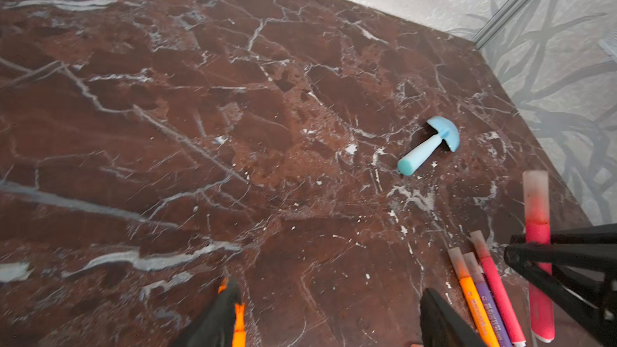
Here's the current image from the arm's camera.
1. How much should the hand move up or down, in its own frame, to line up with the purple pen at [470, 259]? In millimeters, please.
Move the gripper 188 millimeters down.
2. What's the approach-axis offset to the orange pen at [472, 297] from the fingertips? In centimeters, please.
15.2 centimeters.
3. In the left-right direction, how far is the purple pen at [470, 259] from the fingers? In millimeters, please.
Probably 196 millimeters to the right.
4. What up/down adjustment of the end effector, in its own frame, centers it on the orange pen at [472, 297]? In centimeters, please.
Move the gripper 20.4 centimeters down.
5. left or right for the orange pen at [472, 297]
Hmm, right.
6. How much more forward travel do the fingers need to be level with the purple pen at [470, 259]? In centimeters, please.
19.4 centimeters ahead.
